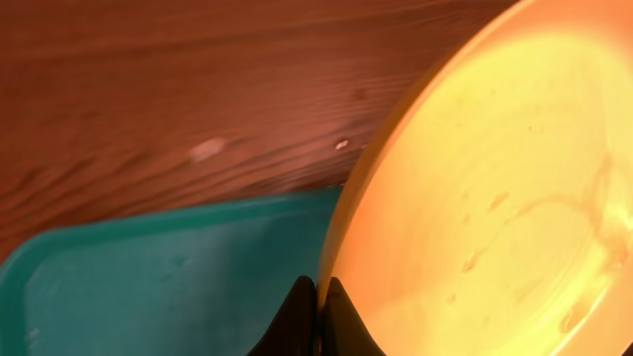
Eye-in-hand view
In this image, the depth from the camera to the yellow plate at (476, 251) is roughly 118 mm.
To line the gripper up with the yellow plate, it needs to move 59 mm to the right.
